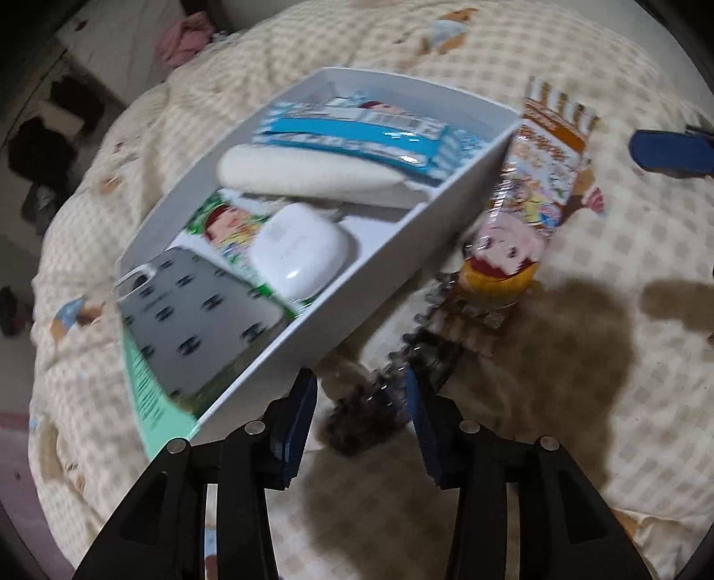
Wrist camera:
**Which is farther away in this picture, the spot at x=196, y=175 or the spot at x=405, y=129?**
Looks like the spot at x=196, y=175.

**What's the range from the camera to the spot at x=327, y=467?**
It's about 111 mm away.

**Work out how far the spot at x=544, y=433 is from the spot at x=509, y=428.**
Estimated: 19 mm.

**Please tell me the depth of the spot at x=509, y=428 as seen from the camera.**
About 101 mm.

**Looking at this photo, what's the depth of the spot at x=533, y=374?**
It's roughly 102 mm from the lens.

